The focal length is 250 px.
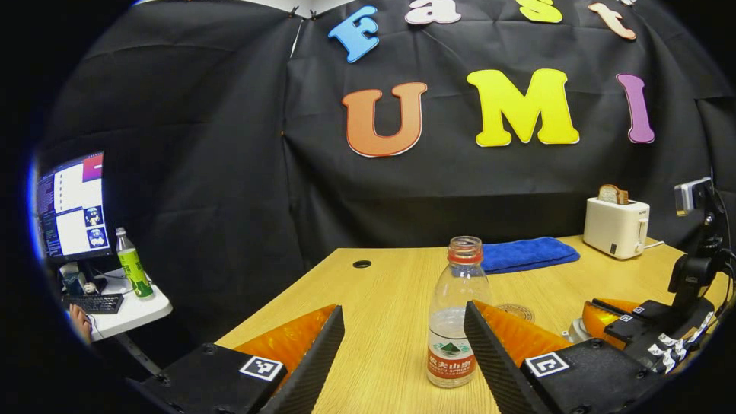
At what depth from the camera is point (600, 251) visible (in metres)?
0.41

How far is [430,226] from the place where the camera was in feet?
2.33

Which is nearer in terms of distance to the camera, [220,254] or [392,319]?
[392,319]

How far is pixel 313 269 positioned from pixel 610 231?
799mm

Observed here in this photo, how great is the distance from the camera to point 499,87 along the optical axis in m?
0.56

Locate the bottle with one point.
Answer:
(458, 313)

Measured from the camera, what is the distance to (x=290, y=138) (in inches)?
32.68

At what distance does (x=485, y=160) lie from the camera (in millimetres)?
614

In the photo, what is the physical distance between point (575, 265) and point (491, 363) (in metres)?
0.53

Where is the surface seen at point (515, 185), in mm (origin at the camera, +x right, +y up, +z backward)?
(415, 71, -587)

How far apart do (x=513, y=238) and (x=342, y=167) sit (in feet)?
1.97

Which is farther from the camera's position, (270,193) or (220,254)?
(270,193)

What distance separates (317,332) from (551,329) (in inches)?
13.60

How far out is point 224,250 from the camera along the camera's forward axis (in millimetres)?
685

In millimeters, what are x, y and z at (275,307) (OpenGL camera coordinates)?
(-192, -224, -423)

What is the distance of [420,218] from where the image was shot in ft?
2.35

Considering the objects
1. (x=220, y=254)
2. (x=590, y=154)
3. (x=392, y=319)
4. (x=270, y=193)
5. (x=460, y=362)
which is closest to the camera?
(x=460, y=362)

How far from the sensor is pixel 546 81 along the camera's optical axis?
0.49 metres
